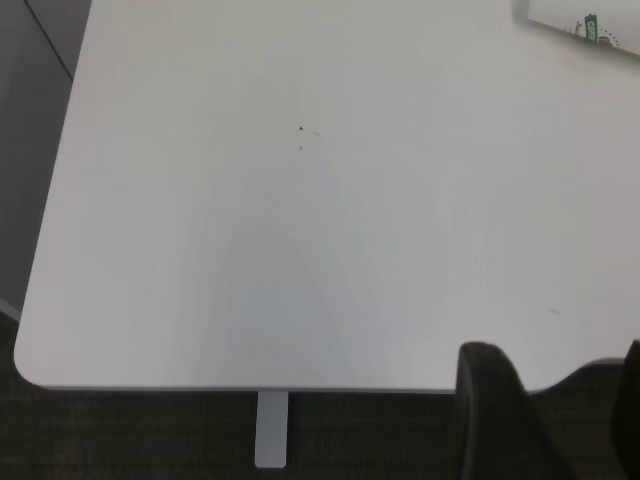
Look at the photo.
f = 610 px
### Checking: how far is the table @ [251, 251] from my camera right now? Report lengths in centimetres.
~51 cm

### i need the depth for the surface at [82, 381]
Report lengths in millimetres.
~465 mm

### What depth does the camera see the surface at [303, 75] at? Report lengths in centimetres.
~58 cm

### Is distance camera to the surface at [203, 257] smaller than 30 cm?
No

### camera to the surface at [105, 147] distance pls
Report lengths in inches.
~22 in

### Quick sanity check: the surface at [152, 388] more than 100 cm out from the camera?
No

